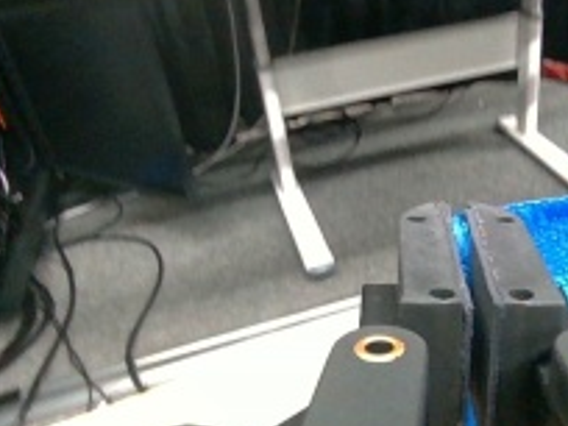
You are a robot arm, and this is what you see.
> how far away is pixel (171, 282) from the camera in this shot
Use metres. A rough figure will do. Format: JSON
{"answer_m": 1.5}
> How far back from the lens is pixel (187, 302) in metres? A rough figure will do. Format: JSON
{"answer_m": 1.4}
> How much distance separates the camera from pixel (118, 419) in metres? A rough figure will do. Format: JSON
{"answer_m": 0.4}
